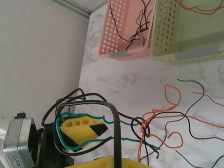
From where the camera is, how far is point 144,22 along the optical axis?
565 millimetres

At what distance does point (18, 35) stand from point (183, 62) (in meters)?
0.646

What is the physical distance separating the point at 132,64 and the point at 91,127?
348 mm

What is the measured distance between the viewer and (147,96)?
1.634 ft

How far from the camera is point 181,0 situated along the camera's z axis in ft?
1.546

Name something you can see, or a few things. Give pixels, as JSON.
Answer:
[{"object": "black cable", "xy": [115, 131]}]

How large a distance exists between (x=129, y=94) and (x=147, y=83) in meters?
0.073

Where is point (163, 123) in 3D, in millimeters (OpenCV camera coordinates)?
(124, 95, 438)

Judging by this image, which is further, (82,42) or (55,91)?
(82,42)

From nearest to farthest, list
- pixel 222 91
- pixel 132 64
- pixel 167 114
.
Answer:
pixel 222 91, pixel 167 114, pixel 132 64

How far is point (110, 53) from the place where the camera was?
1.735 ft

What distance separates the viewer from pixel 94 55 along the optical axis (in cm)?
77.4

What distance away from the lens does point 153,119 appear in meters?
0.463

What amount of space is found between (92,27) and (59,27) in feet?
0.496

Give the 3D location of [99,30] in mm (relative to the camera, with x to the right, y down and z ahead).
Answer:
(-52, -222, 786)

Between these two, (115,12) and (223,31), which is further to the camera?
(115,12)

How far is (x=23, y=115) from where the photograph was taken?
212 millimetres

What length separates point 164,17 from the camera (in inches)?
17.38
